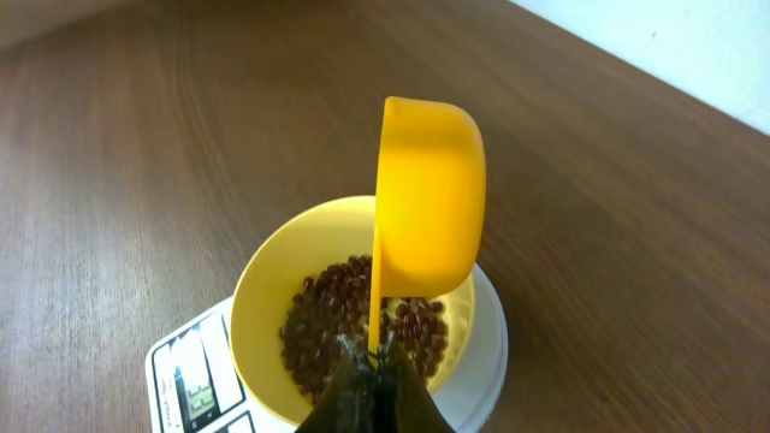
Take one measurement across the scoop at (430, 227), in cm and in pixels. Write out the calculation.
Real size ~ 2.9 cm
Edge pixels: (375, 224), (481, 231)
Size in pixels = sqrt((481 - 375)**2 + (231 - 224)**2) = 106 px
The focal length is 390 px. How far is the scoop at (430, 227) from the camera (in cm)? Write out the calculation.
Distance from the camera = focal length * real size / size in pixels = 390 * 2.9 / 106 = 10.7 cm
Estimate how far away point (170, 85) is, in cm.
50.7
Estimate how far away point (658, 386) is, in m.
0.218
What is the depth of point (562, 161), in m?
0.324
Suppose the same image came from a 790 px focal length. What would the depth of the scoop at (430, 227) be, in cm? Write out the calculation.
Distance from the camera = focal length * real size / size in pixels = 790 * 2.9 / 106 = 21.6 cm
